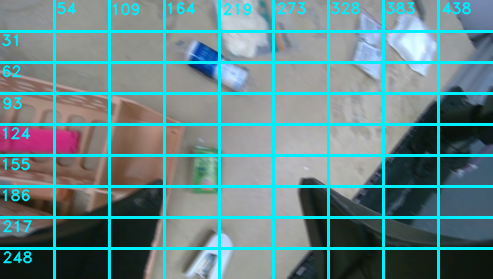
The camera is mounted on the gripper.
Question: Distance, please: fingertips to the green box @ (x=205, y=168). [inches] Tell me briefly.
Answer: Measured from the fingertips, the green box @ (x=205, y=168) is 6.7 in away.

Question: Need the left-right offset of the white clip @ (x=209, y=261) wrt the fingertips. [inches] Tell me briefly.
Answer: Taken left-right from the claw, the white clip @ (x=209, y=261) is located 1.6 in left.

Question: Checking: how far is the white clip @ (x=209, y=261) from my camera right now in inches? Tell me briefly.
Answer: From where the picture was taken, the white clip @ (x=209, y=261) is about 11.7 in away.

